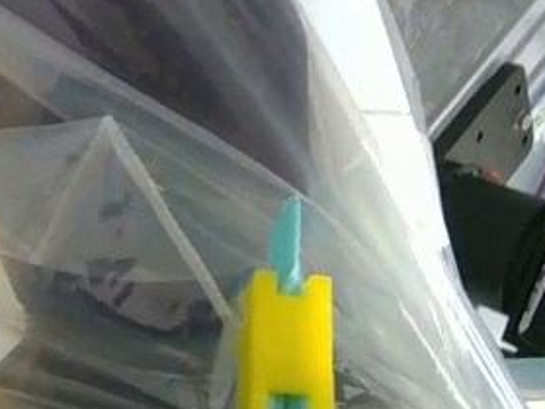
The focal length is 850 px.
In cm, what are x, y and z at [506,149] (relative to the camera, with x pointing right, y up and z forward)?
(13.7, 3.2, 51.7)

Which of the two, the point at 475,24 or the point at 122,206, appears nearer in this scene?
the point at 122,206

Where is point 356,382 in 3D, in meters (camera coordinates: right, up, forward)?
(0.010, -0.021, 0.100)

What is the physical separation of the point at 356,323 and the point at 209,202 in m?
0.022

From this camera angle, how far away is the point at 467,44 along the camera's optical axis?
457 mm

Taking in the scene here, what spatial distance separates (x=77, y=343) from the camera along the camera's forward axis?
103 millimetres

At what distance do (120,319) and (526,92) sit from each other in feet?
1.472

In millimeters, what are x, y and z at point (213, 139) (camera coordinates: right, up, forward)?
(-7, 8, 100)

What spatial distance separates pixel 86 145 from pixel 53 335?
0.025 meters

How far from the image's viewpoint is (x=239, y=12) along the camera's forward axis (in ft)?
0.326

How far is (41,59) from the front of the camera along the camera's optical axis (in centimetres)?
9.7

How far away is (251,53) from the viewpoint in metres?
0.100

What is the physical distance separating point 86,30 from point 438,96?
372 mm

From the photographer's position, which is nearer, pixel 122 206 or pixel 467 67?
pixel 122 206

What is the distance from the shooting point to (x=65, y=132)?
99mm

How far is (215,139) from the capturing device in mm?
100

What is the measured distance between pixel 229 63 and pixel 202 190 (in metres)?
0.015

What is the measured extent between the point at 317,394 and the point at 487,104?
1.353 ft

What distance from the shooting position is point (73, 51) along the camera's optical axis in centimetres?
9.7

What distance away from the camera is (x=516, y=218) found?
413 mm
